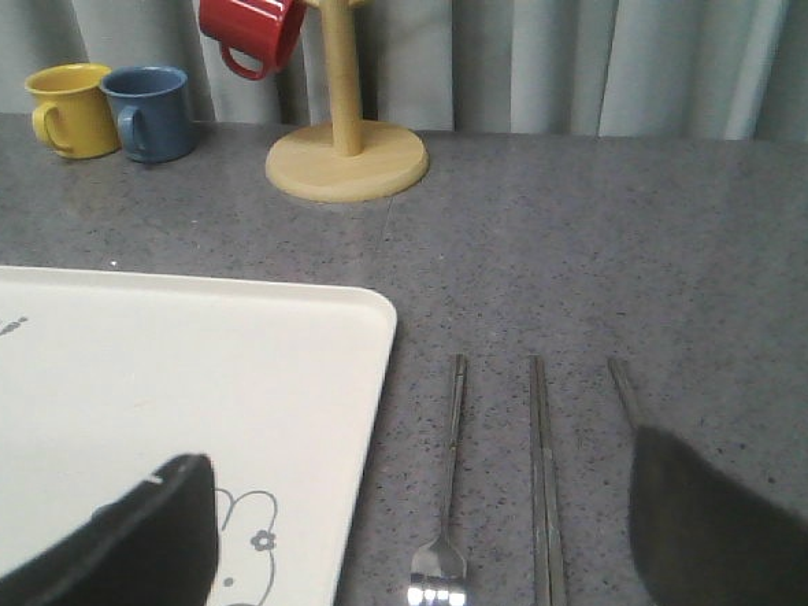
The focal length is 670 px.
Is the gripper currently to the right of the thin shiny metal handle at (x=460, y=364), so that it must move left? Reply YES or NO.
NO
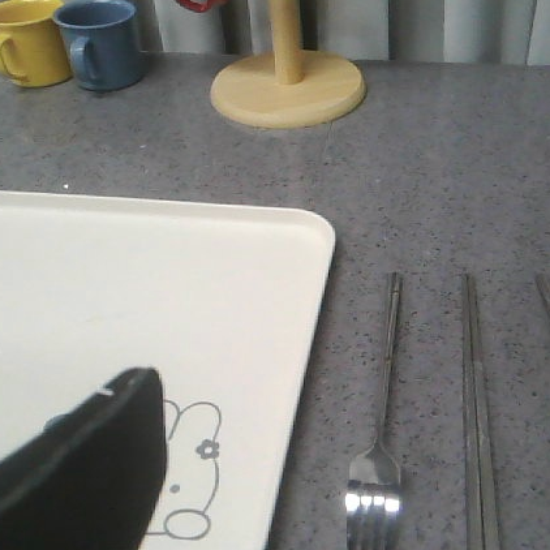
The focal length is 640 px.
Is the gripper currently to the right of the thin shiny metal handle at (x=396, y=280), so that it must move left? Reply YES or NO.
NO
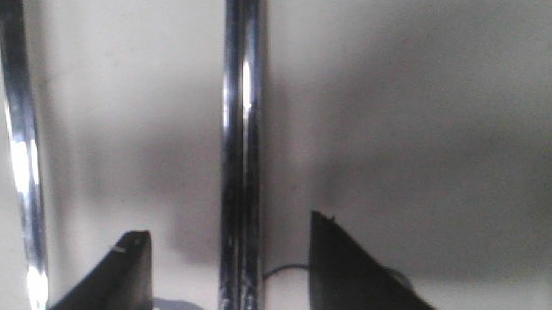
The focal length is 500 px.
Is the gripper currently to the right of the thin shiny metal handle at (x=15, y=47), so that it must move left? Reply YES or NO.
YES
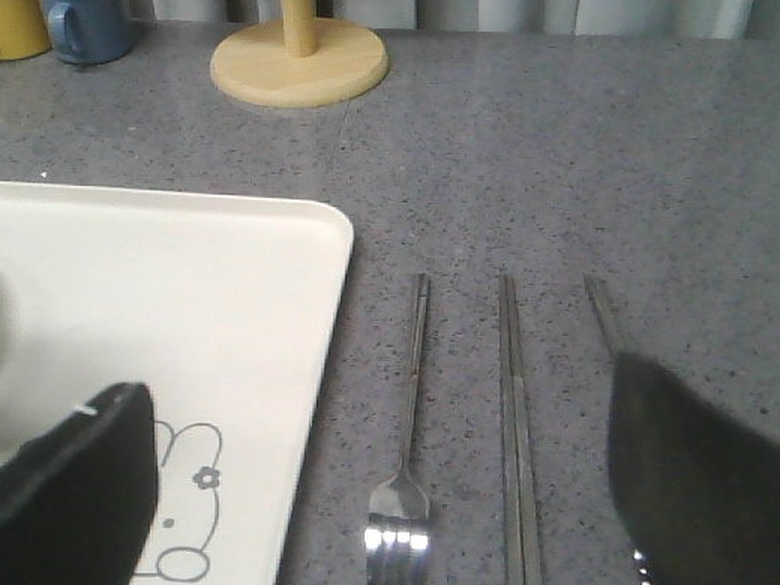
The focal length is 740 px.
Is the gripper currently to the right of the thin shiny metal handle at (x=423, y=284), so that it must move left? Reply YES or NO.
NO
